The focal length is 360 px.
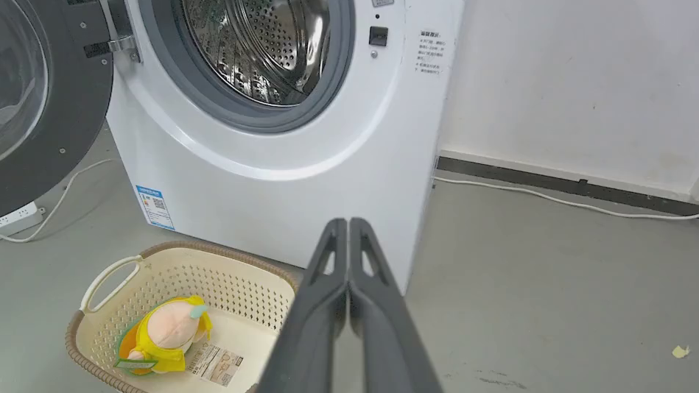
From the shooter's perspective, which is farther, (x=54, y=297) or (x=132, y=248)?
(x=132, y=248)

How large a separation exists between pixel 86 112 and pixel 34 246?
483 mm

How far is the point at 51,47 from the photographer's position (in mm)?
476

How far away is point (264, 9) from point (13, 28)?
491mm

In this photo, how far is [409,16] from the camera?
0.418 meters

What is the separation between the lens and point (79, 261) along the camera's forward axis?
0.774m

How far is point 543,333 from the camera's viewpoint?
0.679 m

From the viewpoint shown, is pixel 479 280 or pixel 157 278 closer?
pixel 157 278

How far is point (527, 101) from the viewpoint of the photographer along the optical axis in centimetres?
95.0

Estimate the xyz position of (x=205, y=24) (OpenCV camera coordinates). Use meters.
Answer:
(-0.262, -0.312, 0.652)

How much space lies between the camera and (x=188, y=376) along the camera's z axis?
1.859 feet

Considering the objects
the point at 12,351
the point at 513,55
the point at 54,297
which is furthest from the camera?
the point at 513,55

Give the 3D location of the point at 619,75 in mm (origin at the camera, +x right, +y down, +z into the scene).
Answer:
(633, -284, 854)

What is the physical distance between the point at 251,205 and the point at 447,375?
46.1cm

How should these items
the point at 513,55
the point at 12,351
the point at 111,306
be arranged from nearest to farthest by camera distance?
the point at 111,306
the point at 12,351
the point at 513,55

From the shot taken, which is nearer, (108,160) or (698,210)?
(698,210)

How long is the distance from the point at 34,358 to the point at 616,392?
39.31 inches

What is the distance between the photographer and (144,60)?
1.950 ft

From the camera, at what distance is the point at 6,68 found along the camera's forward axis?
17.16 inches

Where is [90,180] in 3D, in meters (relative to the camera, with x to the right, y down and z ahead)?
(-0.767, -0.048, 1.039)

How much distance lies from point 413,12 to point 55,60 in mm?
490

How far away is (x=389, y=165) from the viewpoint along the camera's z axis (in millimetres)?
534

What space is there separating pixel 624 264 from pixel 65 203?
1.419m
